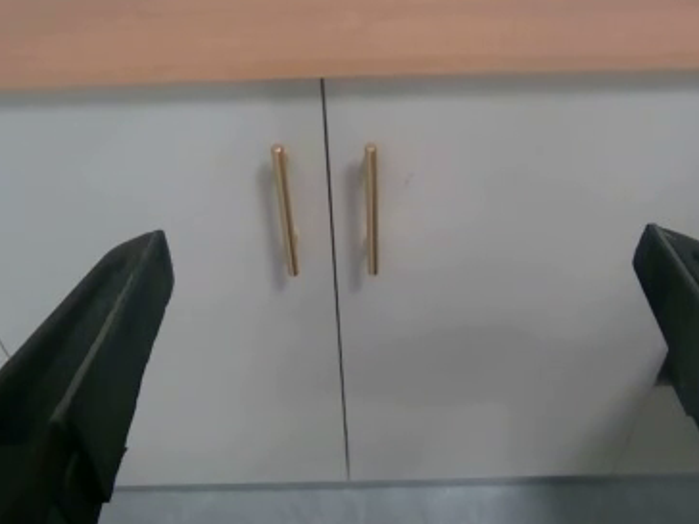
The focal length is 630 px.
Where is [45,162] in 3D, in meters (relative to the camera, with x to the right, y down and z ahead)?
(-0.265, -0.087, 0.554)

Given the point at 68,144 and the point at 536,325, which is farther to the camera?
the point at 536,325

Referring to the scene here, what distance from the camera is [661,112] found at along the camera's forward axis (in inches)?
21.00

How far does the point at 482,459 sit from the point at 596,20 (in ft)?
2.056

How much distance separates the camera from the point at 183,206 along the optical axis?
590mm

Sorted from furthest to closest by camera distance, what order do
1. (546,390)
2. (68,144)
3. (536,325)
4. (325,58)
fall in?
(546,390)
(536,325)
(68,144)
(325,58)

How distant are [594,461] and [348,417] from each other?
1.262ft

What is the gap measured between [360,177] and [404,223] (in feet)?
0.228

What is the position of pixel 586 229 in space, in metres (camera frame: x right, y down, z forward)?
(0.235, -0.032, 0.622)

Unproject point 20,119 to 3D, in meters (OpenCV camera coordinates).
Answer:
(-0.272, -0.117, 0.526)

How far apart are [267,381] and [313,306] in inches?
5.68

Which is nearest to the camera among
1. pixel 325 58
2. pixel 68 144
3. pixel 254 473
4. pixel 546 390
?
pixel 325 58

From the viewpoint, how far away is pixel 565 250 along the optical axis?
640 mm

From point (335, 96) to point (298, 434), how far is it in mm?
511

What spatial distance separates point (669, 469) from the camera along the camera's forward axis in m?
0.931

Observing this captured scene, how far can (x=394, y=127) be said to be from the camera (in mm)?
539

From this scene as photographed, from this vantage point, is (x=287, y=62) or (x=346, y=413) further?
(x=346, y=413)

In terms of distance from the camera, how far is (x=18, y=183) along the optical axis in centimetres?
56.9

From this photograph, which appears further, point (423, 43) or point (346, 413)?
point (346, 413)

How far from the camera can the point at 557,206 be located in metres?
0.600

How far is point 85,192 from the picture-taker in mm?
577

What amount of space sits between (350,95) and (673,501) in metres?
0.885

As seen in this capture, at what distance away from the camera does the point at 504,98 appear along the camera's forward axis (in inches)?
20.53
